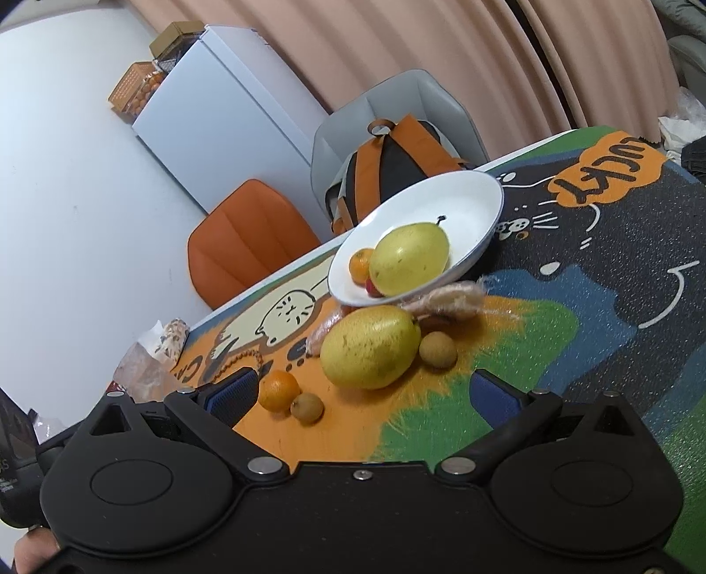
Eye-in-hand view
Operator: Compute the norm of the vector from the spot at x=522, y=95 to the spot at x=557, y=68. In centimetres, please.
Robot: The direct distance between the spot at x=522, y=95 and the spot at x=557, y=68 works out to 23cm.
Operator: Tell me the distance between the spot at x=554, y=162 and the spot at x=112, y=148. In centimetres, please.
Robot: Straight-line distance, the spot at x=554, y=162 to the spot at x=112, y=148: 139cm.
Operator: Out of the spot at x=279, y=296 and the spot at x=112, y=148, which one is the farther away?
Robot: Of the spot at x=279, y=296 and the spot at x=112, y=148, the camera is farther from the spot at x=112, y=148.
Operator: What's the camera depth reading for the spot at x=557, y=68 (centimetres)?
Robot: From where the picture was taken, the spot at x=557, y=68 is about 100cm away.
